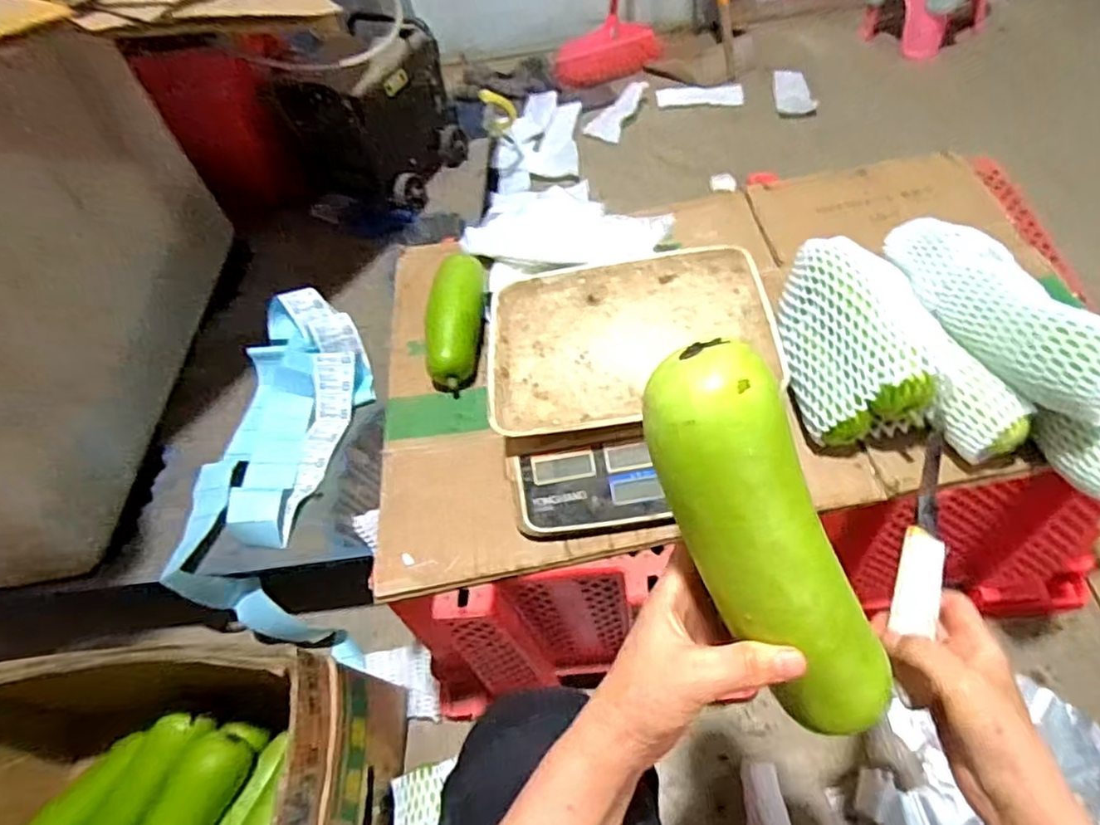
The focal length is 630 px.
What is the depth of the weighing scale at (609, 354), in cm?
63.7
